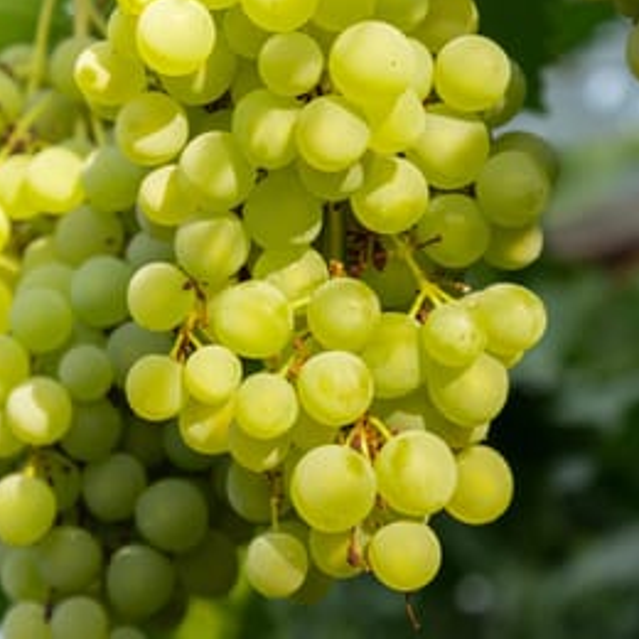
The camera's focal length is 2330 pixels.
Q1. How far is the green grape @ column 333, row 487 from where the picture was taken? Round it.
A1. Around 0.42 meters.

